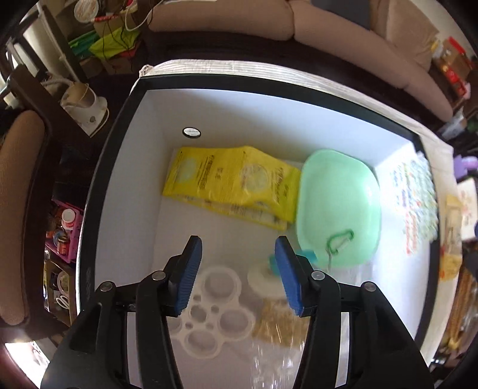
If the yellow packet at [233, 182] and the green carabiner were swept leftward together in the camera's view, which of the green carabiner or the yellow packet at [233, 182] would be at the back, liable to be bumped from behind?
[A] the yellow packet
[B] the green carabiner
[B]
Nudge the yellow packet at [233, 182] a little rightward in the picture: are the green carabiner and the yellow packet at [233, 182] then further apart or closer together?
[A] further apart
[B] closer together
[B]
